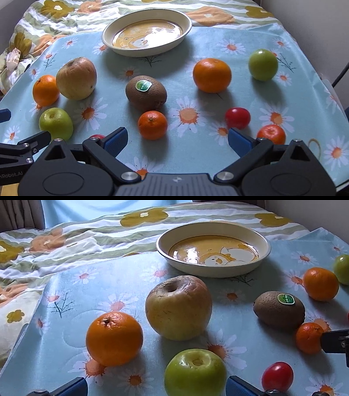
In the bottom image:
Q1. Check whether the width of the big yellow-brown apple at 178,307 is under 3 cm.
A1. no

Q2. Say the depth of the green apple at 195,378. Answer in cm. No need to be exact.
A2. Depth: 16 cm.

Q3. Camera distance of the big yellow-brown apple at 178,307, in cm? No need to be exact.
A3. Roughly 21 cm.

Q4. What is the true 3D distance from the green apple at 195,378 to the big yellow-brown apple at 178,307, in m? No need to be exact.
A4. The distance is about 0.07 m.

